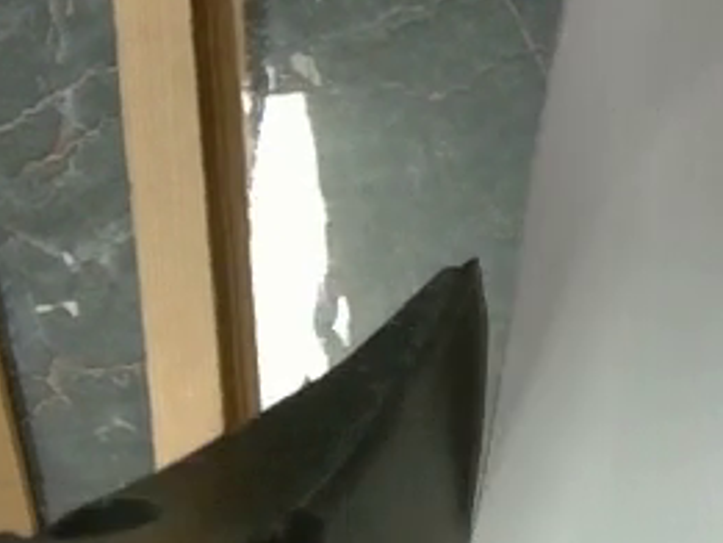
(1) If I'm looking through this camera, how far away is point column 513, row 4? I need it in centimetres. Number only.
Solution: 22.8
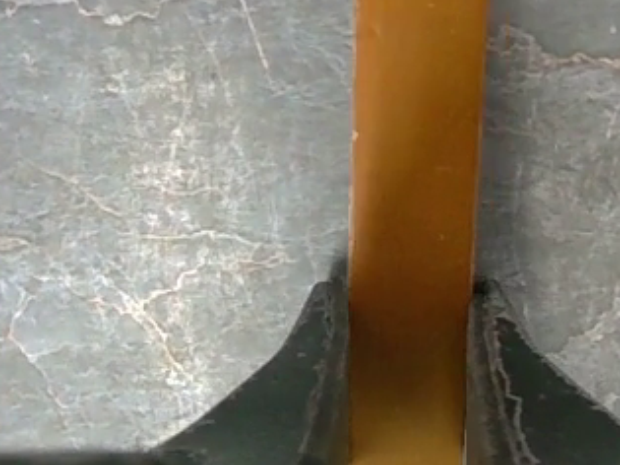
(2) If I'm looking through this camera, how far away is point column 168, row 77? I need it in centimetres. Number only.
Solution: 14.9
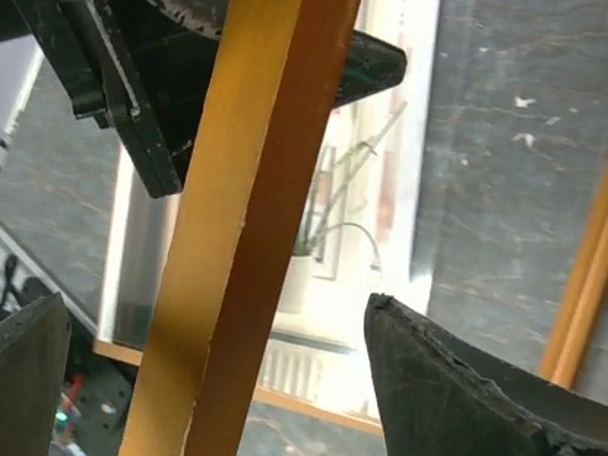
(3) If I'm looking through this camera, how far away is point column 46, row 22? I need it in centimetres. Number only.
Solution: 15.4
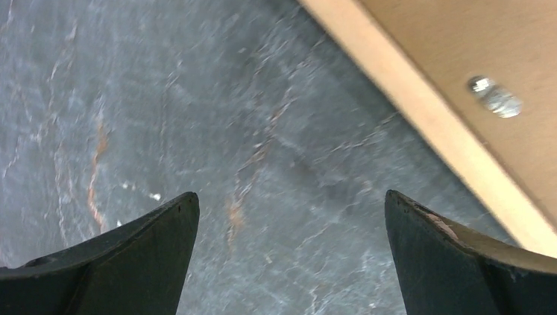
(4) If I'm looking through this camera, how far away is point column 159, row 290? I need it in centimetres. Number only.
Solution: 10.6
